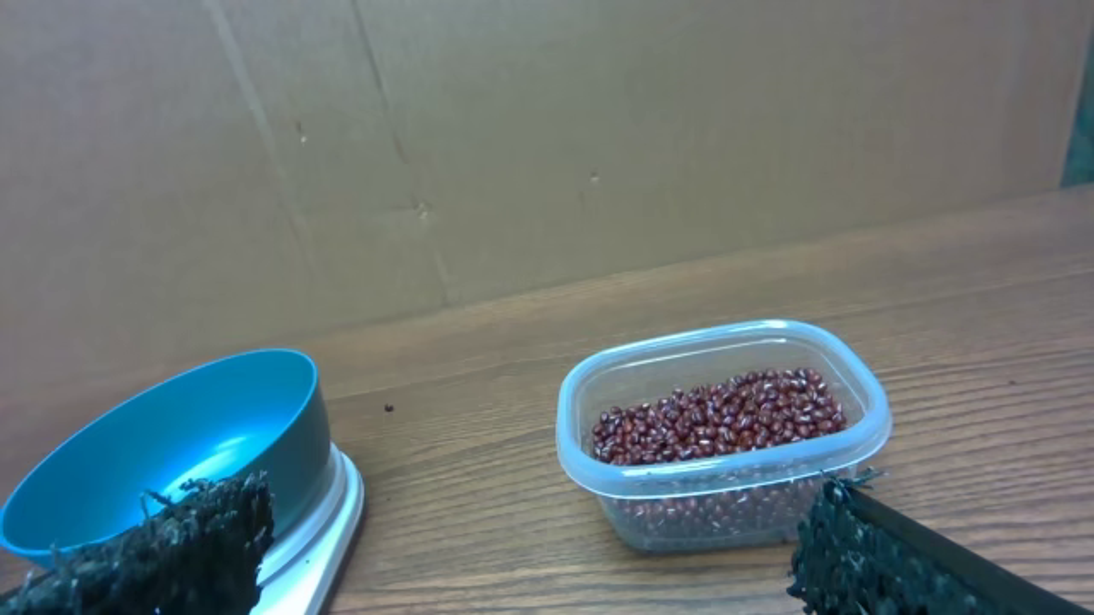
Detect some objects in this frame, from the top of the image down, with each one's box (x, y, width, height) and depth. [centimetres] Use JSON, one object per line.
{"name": "clear plastic container", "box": [556, 319, 336, 233], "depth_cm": 25.1}
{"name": "blue bowl", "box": [0, 350, 330, 217], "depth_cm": 39.4}
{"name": "white kitchen scale", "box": [251, 442, 115, 173], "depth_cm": 30.5}

